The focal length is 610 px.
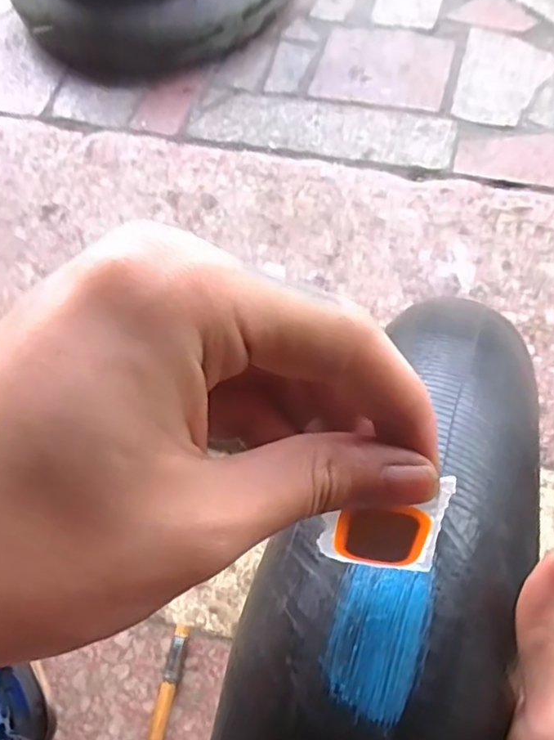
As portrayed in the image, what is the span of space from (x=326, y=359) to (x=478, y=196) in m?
0.892

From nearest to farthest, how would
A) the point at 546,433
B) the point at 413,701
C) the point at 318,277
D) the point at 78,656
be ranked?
the point at 413,701 < the point at 78,656 < the point at 546,433 < the point at 318,277

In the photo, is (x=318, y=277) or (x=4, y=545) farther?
(x=318, y=277)

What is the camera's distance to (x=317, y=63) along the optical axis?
1.157 metres

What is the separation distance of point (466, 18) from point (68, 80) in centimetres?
68.6

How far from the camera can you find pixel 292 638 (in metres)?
0.177

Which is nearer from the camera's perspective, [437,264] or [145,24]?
[437,264]

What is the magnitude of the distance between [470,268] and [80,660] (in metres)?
0.702

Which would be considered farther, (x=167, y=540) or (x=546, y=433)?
(x=546, y=433)

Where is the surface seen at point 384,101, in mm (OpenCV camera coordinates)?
(171, -399, 1087)

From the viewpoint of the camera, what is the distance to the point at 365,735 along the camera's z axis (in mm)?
156

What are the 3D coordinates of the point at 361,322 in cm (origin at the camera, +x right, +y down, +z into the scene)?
(1.7, -0.8, 12.9)

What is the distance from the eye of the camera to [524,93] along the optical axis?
1082 millimetres

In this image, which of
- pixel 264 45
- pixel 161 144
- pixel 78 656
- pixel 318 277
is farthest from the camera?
pixel 264 45

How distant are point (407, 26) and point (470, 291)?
1.895ft

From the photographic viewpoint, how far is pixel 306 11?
124.0cm

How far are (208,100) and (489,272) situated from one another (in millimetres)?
547

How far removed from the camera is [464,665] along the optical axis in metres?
0.170

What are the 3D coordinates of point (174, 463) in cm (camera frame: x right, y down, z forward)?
(-1.9, 1.8, 11.2)

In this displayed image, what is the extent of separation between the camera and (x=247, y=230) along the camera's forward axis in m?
0.939

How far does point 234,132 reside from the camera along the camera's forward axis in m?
1.067

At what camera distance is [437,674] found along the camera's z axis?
165 millimetres

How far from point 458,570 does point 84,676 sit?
56.5 cm
